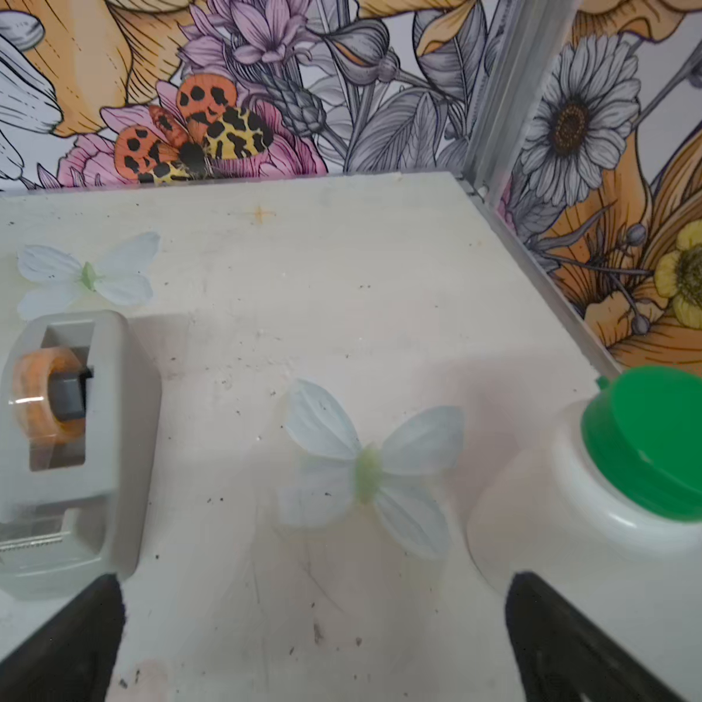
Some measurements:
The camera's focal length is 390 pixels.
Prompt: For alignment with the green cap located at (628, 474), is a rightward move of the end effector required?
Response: Yes.

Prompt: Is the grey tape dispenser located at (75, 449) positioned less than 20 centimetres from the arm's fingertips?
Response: Yes.

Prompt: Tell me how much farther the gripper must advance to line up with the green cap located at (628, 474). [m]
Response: 0.022 metres.

